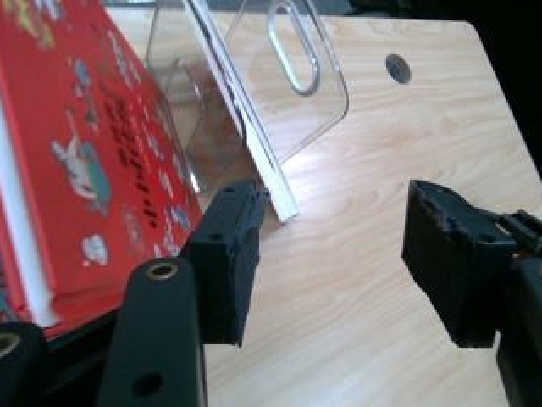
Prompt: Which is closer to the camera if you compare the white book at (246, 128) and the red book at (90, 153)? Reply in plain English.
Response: Of the white book at (246, 128) and the red book at (90, 153), the camera is closer to the red book.

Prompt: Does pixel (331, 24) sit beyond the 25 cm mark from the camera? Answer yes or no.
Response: yes

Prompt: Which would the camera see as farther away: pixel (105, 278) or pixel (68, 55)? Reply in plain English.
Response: Of pixel (105, 278) and pixel (68, 55), the one with the larger depth is pixel (68, 55).

